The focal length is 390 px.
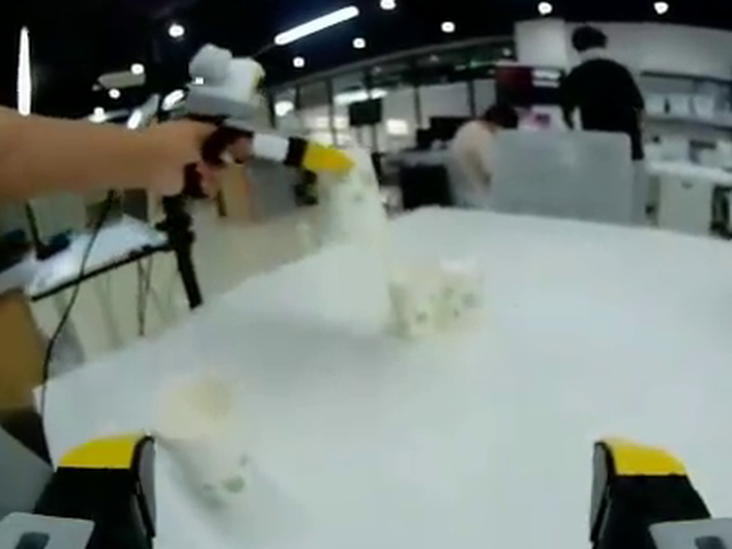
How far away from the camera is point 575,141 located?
980mm

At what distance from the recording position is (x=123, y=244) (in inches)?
23.65

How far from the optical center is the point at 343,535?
0.240 metres

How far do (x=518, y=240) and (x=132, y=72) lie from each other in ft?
18.618

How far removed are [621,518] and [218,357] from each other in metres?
0.518

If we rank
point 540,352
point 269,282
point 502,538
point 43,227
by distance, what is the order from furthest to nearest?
point 43,227, point 269,282, point 540,352, point 502,538

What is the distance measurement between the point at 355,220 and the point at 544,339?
0.942 feet

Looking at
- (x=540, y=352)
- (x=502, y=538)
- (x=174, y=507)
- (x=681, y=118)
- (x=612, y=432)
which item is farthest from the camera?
(x=681, y=118)

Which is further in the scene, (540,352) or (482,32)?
(482,32)

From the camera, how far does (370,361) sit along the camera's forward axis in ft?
1.531

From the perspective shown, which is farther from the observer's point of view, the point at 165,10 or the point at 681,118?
the point at 681,118

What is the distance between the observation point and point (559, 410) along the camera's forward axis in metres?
0.334

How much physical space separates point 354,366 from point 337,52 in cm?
609.8

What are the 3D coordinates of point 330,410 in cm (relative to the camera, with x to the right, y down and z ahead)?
(-3.7, 14.2, 38.5)

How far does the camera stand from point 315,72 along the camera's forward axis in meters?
5.533

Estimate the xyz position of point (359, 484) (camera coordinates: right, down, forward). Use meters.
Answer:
(-0.005, 0.174, 0.289)

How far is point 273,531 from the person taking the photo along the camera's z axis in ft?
0.804

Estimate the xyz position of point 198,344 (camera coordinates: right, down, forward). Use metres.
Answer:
(-0.254, 0.107, 0.544)

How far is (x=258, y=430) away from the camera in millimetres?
361

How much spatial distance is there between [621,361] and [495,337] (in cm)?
16.9

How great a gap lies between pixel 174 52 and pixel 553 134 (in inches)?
207.85

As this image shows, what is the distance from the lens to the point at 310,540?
0.777ft

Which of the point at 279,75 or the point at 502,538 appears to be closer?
the point at 502,538
